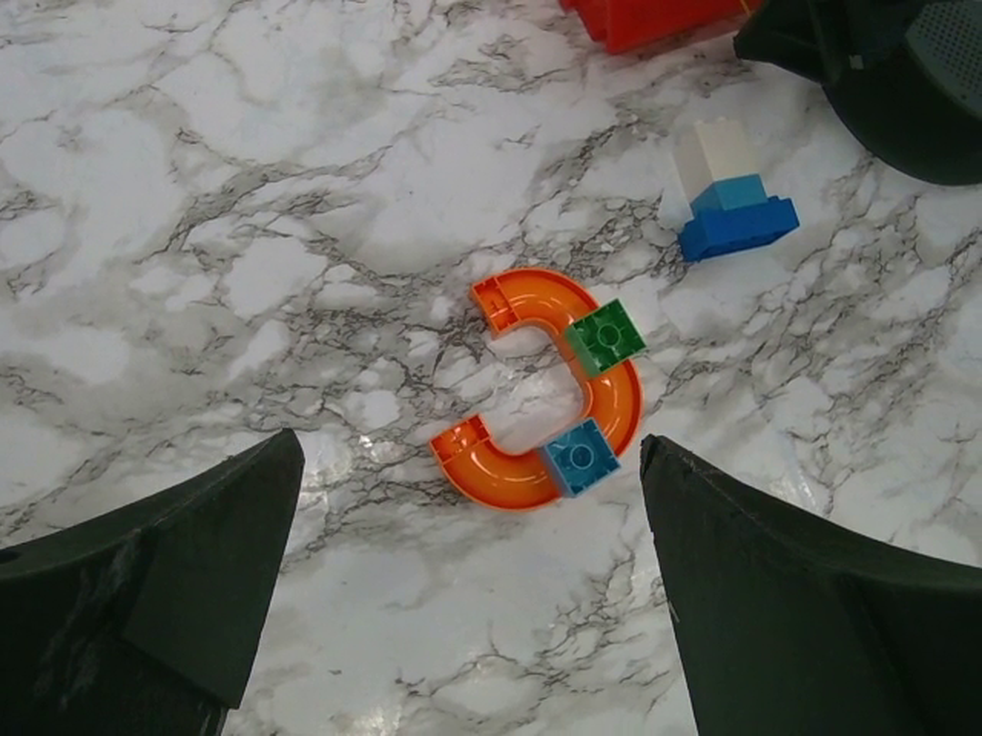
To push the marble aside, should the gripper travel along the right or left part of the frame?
left
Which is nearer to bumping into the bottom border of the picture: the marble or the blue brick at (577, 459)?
the blue brick
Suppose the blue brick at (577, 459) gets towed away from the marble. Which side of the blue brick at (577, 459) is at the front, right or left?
right
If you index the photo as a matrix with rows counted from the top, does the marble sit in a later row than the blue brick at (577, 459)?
no
